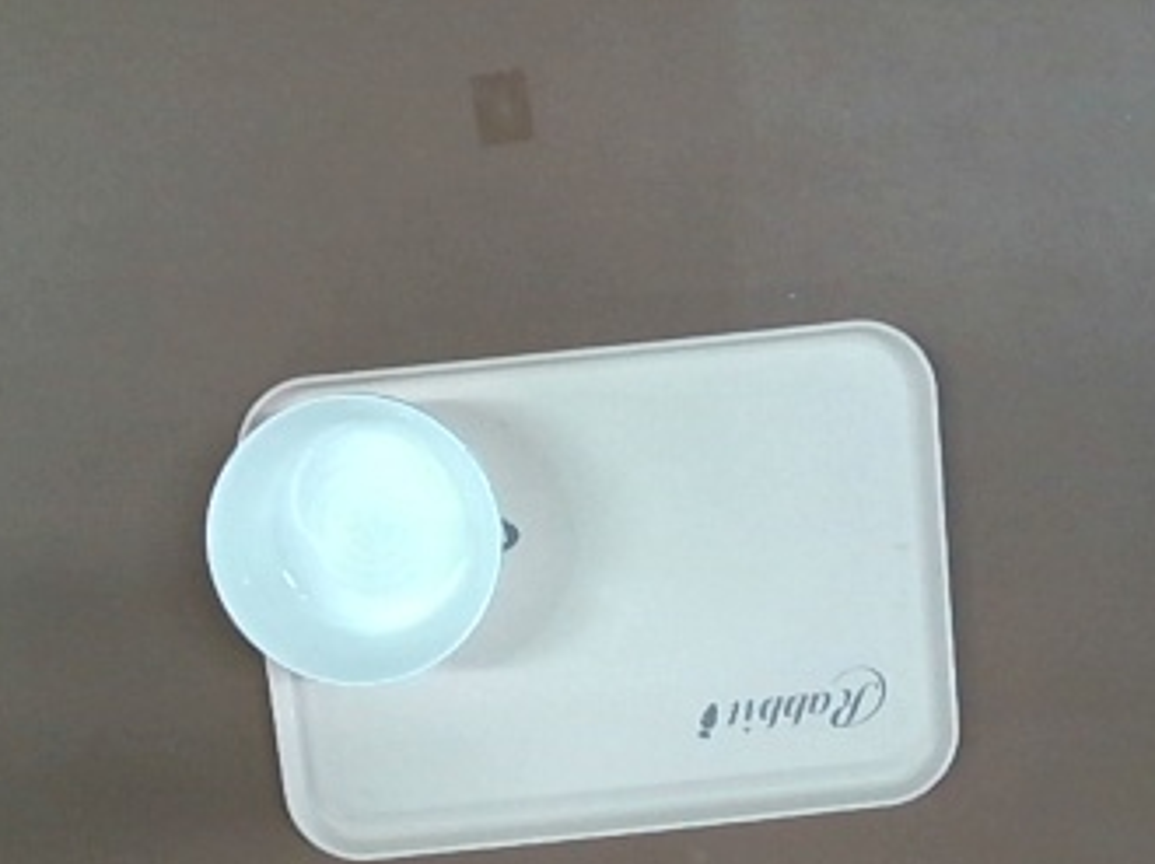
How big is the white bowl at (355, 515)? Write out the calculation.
Real size ≈ 11.9 cm
Opposite edges: (208, 540), (502, 540)
Size in the image = 502 − 208 = 294 px
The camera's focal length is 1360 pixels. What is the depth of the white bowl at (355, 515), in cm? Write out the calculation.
Depth = focal length × real size / size in the image = 1360 × 11.9 / 294 = 55.0 cm
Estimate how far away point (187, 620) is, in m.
0.610
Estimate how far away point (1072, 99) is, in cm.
58.6
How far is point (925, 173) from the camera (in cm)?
58.9
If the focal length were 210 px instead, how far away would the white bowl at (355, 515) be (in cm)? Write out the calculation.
Depth = focal length × real size / size in the image = 210 × 11.9 / 294 = 8.5 cm
